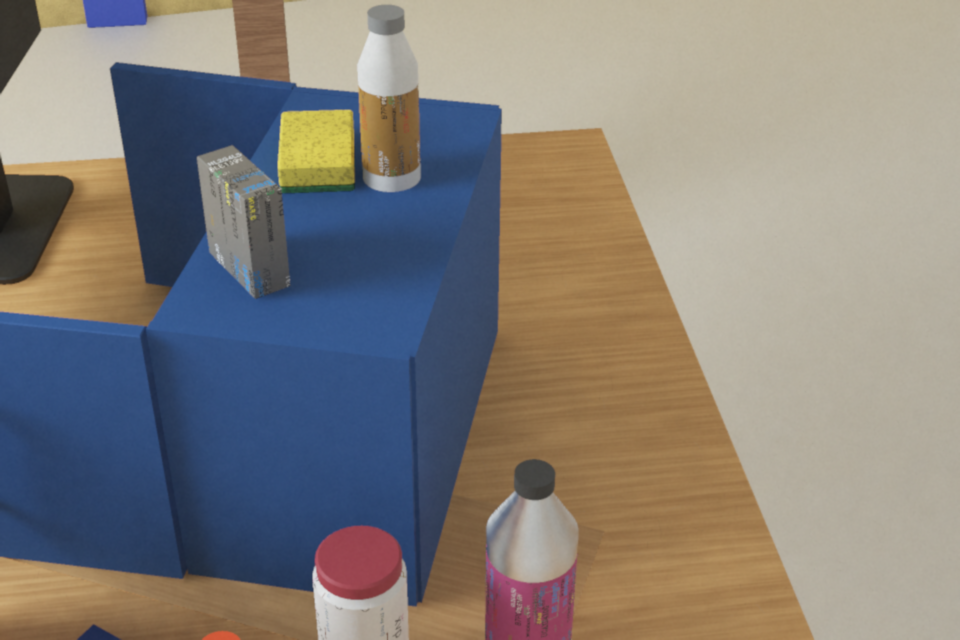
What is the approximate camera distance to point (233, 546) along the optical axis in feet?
3.825

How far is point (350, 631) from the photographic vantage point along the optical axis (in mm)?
1019

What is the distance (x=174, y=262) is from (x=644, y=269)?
20.35 inches

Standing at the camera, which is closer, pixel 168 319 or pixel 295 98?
pixel 168 319

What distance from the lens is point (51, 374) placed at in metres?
1.069

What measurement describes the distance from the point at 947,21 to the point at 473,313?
309.8 cm

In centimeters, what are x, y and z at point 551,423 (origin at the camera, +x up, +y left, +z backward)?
(-10.0, -6.9, -135.8)

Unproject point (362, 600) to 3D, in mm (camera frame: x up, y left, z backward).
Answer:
(-202, 84, -1005)

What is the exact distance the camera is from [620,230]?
5.350 feet

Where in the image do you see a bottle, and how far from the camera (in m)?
[531,560], 1.026 m

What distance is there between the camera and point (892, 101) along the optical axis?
357.1 cm

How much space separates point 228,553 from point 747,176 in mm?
2321

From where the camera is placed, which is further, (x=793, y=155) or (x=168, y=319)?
(x=793, y=155)

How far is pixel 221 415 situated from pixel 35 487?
0.627ft

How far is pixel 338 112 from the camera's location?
4.105ft

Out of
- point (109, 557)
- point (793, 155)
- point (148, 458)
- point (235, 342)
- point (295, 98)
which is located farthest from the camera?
point (793, 155)

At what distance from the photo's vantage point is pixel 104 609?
1.167 metres

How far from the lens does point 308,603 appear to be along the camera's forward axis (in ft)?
3.846
